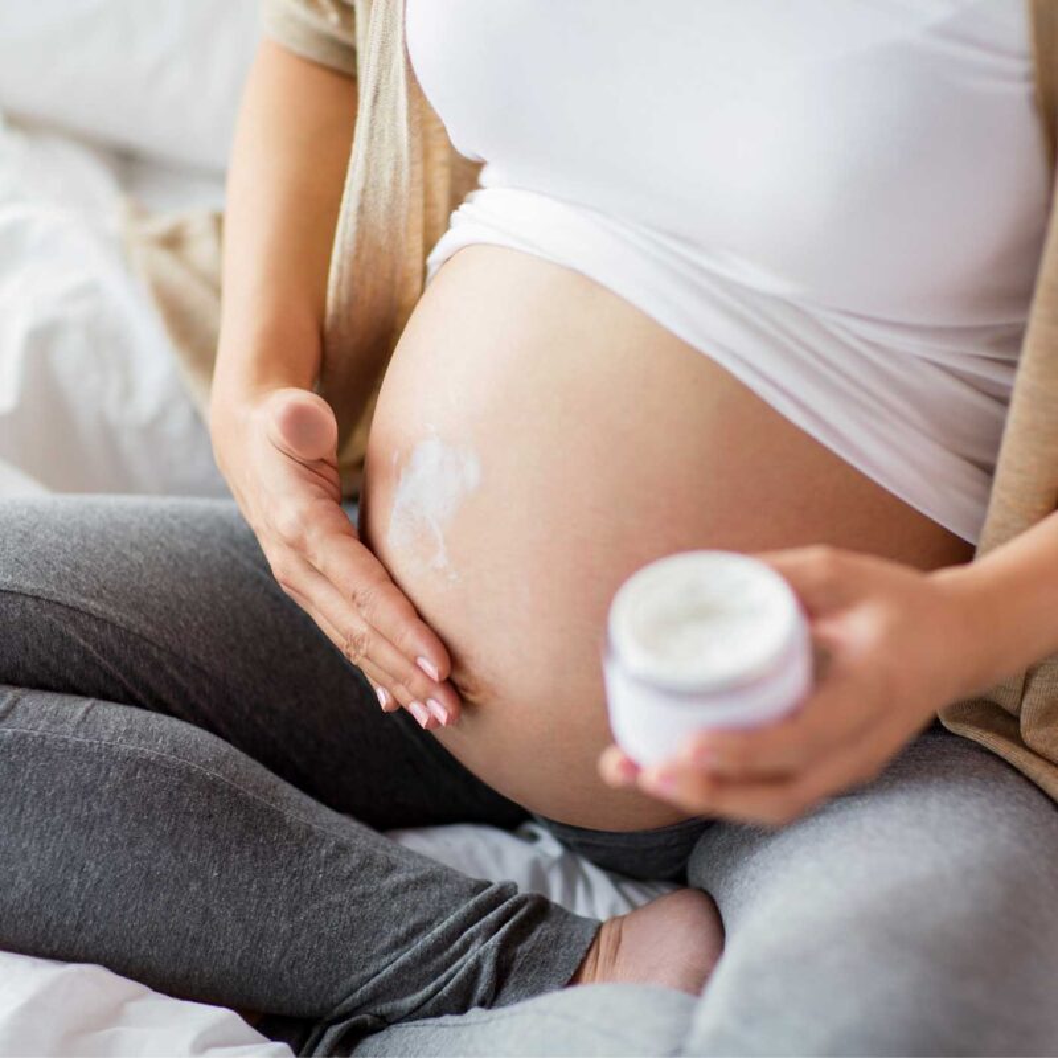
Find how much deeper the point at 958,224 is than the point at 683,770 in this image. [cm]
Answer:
14.1 centimetres.
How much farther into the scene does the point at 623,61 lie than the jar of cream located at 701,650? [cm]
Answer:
15.5 centimetres.
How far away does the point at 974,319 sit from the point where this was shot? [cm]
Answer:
74.7 centimetres.
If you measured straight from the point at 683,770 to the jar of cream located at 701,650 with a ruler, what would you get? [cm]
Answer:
4.0 centimetres.
